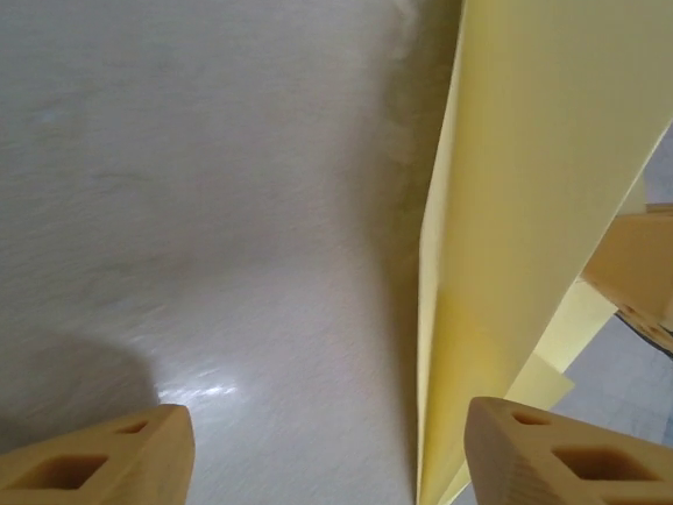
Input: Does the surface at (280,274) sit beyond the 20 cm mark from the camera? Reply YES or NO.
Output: NO
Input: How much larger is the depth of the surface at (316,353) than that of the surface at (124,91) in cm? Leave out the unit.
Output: 4.7
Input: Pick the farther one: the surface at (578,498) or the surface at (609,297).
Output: surface at (609,297)
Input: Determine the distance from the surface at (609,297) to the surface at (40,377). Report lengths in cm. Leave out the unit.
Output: 16.1
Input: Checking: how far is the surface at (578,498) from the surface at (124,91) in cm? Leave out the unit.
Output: 9.4
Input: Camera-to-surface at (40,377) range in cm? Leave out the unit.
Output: 8.0
